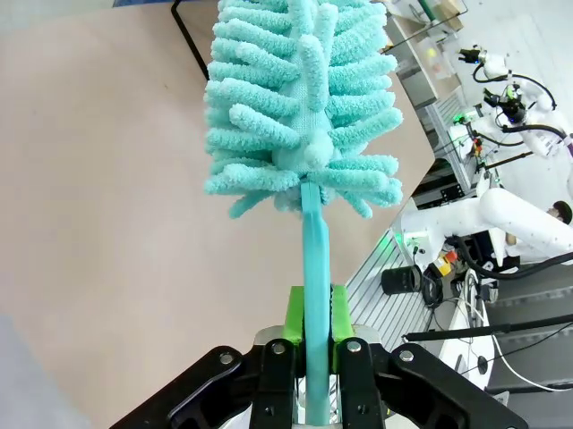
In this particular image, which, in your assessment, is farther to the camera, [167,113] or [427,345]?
[427,345]

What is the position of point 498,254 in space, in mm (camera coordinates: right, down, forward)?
(1594, 268, 2106)

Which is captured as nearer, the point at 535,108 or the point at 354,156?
the point at 354,156

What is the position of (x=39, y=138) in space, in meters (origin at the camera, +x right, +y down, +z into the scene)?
(-0.287, -0.092, 0.289)

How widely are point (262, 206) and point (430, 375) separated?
0.428m

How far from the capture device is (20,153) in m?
0.270

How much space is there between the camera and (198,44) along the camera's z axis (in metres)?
0.474

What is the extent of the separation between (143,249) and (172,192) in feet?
0.279

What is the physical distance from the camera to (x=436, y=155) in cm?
195.7

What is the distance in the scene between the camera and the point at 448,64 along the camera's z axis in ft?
7.159

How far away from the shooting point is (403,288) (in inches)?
35.15

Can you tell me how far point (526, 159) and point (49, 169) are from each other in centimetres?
399.5

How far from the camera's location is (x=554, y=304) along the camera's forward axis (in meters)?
2.707

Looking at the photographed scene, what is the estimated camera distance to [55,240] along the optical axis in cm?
28.8

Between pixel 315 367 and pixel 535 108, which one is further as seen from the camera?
pixel 535 108

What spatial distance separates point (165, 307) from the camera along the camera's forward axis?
359 millimetres

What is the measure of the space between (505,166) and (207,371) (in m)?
3.977
